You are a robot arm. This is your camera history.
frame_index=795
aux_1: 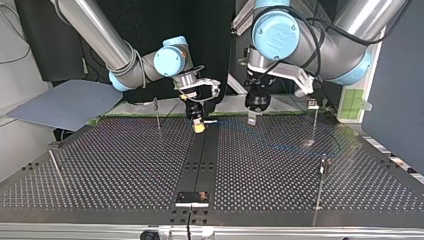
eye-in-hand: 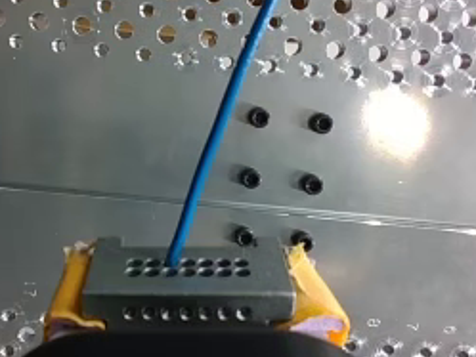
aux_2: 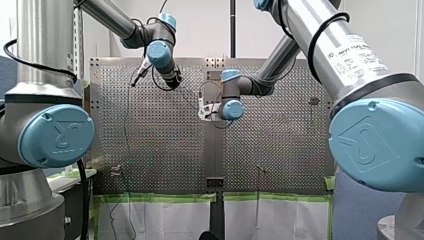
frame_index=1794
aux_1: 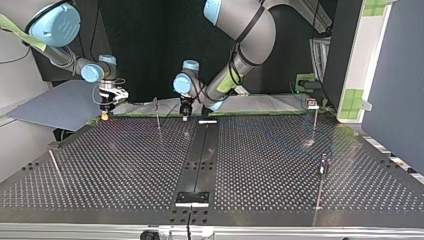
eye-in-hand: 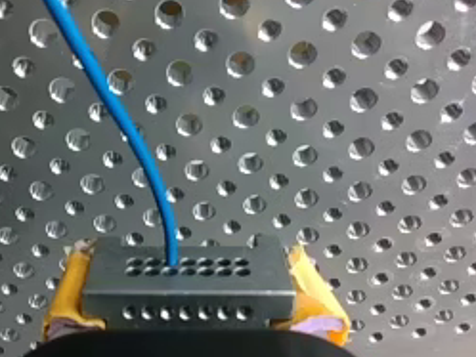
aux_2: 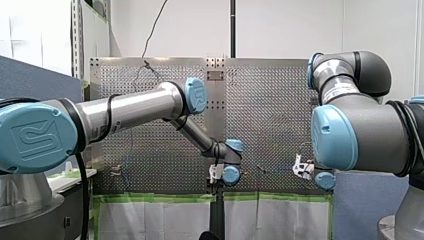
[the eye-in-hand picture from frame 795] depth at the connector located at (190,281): 109 mm
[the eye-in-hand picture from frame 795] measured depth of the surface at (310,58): 278 mm
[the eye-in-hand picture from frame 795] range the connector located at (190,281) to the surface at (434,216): 219 mm
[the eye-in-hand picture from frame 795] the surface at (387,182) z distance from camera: 294 mm
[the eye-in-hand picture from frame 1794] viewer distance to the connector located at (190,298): 110 mm
